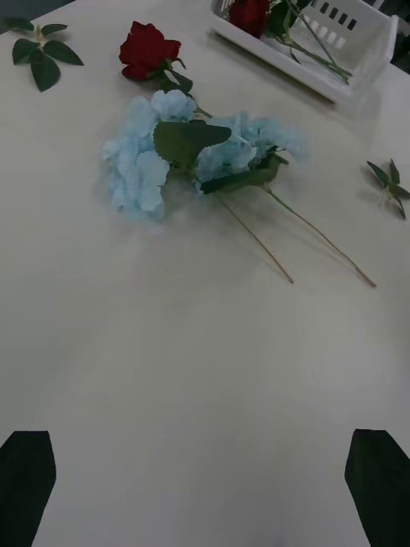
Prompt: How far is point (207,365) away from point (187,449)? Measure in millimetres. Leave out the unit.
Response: 79

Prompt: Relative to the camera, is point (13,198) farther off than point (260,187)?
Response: no

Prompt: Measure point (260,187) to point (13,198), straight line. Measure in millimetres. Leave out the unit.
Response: 325

